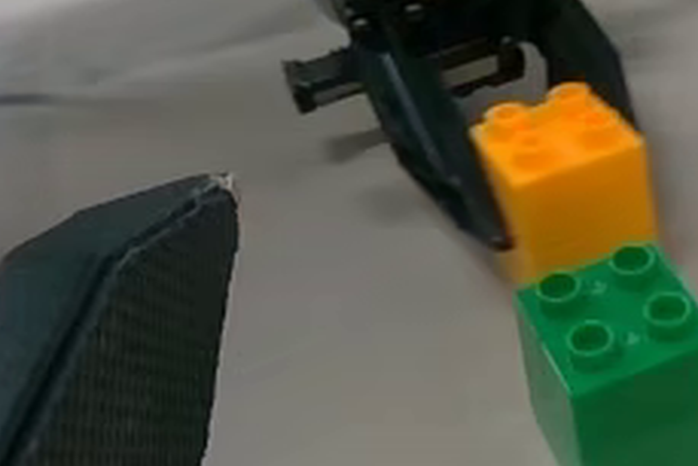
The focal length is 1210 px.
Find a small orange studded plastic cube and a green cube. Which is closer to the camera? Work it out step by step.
Small orange studded plastic cube: at (568, 165), depth: about 26.2 cm
Green cube: at (620, 348), depth: about 22.0 cm
Compare the depths: 22.0 < 26.2
Closer to the camera: green cube
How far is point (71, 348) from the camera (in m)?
0.068
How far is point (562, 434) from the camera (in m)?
0.226
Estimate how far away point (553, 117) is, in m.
0.276
